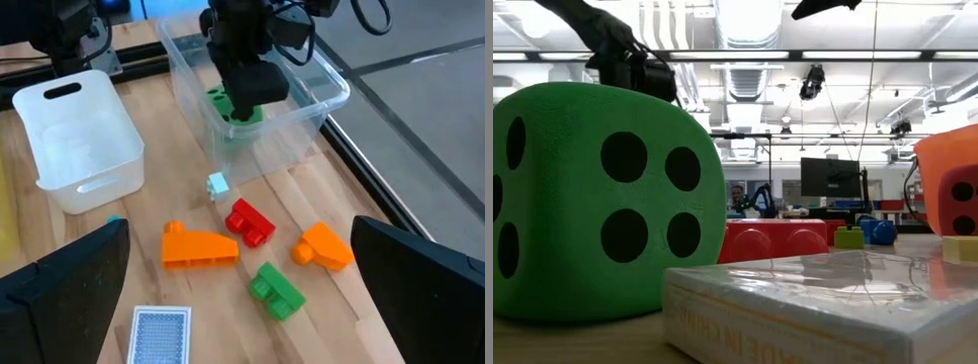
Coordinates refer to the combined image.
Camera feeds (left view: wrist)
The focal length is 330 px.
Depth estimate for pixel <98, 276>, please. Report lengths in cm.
Estimated at 8.0 centimeters.
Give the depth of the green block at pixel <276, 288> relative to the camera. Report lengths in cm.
Depth: 39.3 centimeters.
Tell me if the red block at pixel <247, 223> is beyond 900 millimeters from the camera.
no
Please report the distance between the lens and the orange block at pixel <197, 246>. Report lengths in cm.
The depth is 40.8 centimeters.
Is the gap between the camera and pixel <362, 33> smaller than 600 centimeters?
yes
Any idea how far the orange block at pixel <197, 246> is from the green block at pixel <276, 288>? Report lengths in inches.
Around 4.2 inches.
